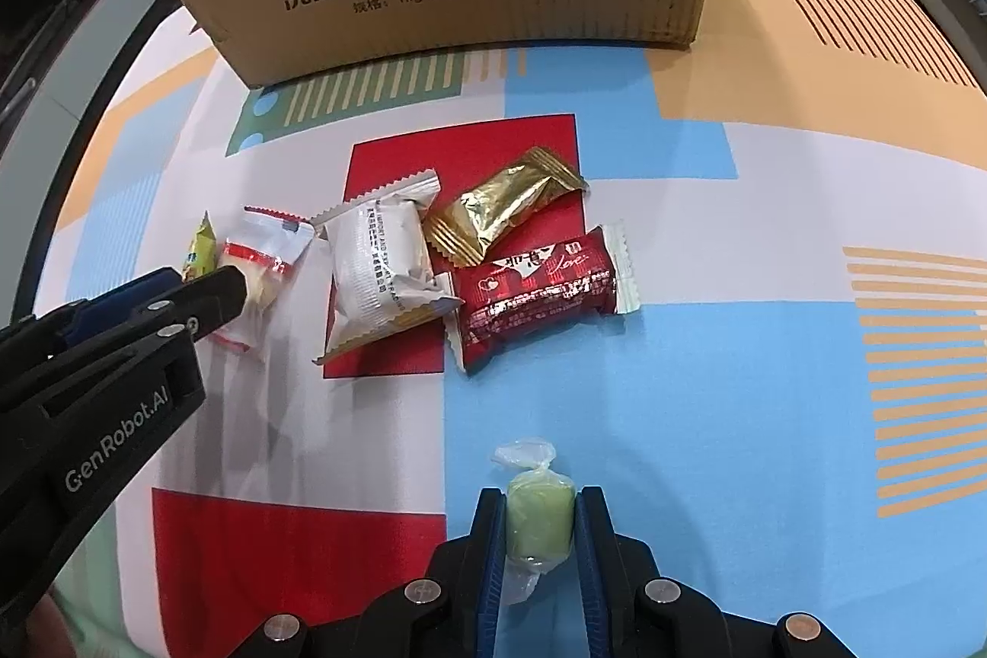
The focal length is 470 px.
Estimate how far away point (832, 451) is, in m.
0.136
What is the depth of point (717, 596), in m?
0.131
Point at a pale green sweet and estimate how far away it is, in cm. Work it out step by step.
Pixel: (539, 498)
Endpoints: (539, 561), (541, 469)
Size in pixels = √((541 - 539)² + (561 - 469)²) = 92 px
Real size ≈ 2.4 cm
Depth = focal length × real size / size in pixels = 470 × 2.4 / 92 = 12.3 cm
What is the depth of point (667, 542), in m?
0.136
